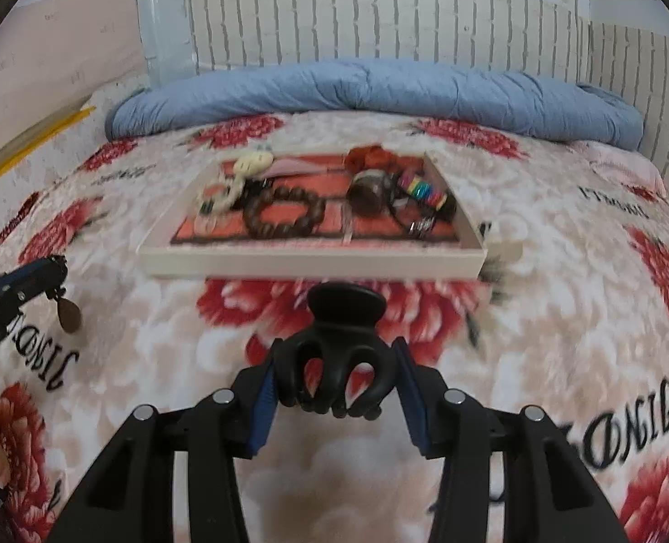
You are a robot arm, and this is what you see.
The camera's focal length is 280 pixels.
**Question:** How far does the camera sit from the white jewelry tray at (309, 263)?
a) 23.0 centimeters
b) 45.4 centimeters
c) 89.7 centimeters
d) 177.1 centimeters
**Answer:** a)

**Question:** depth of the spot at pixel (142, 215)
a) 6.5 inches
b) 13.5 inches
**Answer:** b)

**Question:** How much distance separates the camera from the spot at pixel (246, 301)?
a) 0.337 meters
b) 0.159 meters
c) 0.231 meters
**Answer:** c)

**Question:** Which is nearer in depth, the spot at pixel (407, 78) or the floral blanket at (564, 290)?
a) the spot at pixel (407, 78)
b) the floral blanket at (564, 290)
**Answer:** b)

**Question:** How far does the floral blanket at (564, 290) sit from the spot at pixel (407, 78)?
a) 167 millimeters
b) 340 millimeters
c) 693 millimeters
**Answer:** c)

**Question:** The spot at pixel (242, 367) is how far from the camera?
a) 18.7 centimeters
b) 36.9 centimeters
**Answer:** a)

